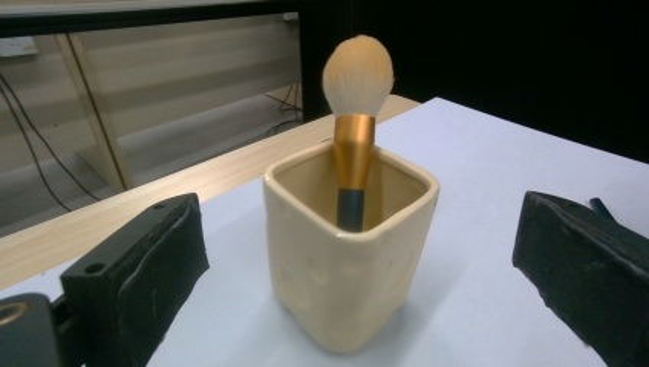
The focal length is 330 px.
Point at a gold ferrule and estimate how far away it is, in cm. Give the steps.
Pixel: (354, 126)
Endpoints: (354, 115), (354, 188)
Apparent size = 188 - 115 = 73 px
Actual size ~ 4.5 cm
Depth = focal length * actual size / apparent size = 330 * 4.5 / 73 = 20.3 cm
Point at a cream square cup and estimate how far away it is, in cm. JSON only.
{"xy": [342, 271], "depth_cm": 16.3}
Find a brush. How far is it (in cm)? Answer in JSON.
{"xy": [357, 74], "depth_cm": 19.1}
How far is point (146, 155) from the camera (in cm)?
150.3
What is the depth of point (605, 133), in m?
0.761
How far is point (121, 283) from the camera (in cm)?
5.9
